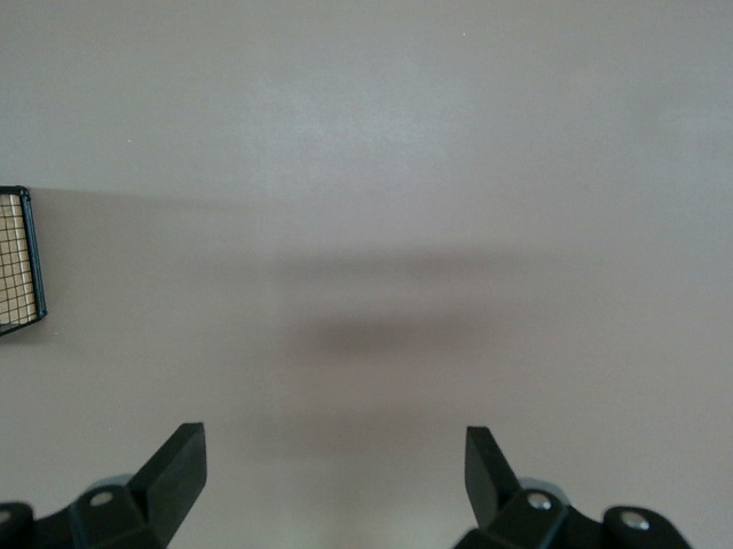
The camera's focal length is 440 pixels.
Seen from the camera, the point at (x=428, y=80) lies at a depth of 48.8 centimetres.
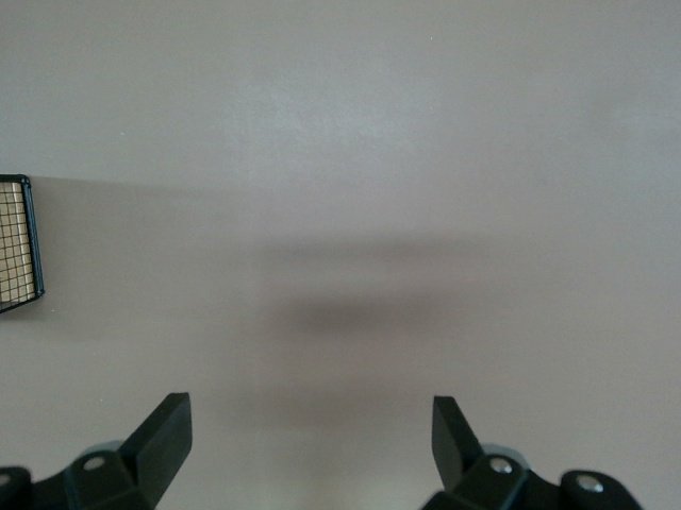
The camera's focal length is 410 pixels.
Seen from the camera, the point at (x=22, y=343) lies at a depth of 54.9 centimetres.
